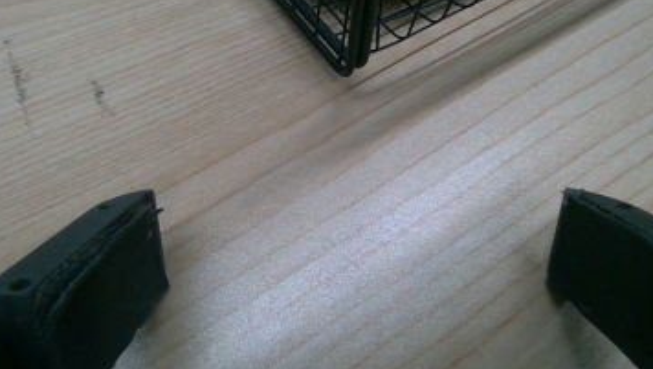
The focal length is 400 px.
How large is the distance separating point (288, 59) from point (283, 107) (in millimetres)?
19

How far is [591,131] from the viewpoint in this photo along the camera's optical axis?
0.117m

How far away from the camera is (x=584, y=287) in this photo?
0.080m

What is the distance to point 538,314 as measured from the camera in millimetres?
94

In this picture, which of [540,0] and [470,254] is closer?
[470,254]

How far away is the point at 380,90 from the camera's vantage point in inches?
4.79

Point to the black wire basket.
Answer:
(351, 24)

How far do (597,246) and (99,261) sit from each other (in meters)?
0.088

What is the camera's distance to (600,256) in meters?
0.075

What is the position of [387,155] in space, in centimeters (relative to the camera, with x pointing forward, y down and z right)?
(11.2, -0.8, 1.7)

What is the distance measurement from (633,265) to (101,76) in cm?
14.2

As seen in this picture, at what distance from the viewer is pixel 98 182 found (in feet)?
0.347

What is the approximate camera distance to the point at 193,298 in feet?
0.307

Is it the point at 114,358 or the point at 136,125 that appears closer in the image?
the point at 114,358

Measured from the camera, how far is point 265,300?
0.308ft

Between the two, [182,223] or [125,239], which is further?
[182,223]

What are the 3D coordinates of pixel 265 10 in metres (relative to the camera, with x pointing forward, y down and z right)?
(0.136, -0.061, -0.021)

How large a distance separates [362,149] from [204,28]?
70 mm
